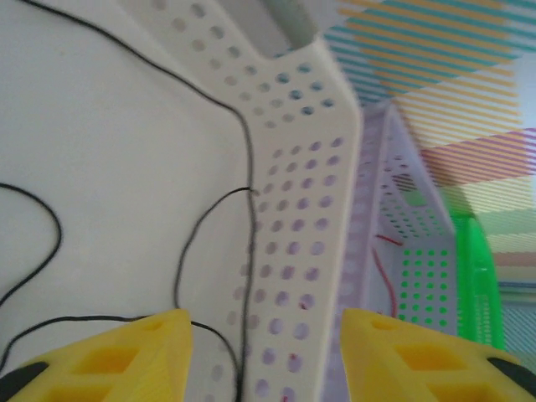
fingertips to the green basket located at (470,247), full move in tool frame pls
0.254m to the right; 0.153m down; 0.266m forward
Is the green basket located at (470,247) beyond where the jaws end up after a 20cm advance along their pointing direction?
Yes
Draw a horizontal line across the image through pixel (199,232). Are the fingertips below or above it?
Below
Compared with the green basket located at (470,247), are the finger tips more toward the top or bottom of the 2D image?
Bottom
